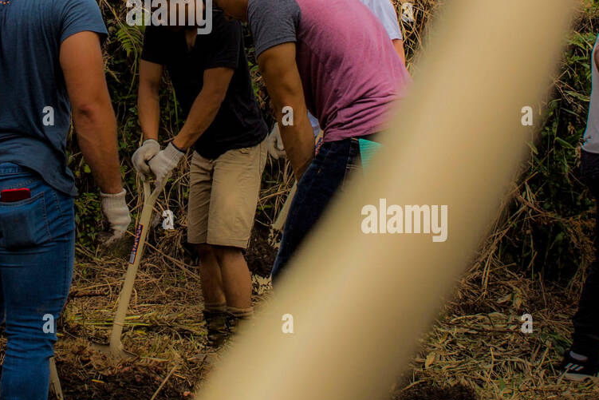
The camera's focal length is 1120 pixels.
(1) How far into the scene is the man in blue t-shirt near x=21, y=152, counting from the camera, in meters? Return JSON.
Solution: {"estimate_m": 3.075}
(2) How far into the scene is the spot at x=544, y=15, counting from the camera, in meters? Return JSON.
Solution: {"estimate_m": 1.690}
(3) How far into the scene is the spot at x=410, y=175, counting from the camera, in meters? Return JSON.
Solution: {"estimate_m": 1.647}
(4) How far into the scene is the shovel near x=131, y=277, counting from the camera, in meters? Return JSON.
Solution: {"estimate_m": 4.088}
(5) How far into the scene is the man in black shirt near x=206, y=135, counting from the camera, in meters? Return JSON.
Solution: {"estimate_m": 4.392}
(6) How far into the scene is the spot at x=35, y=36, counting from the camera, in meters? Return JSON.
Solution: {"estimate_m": 3.128}
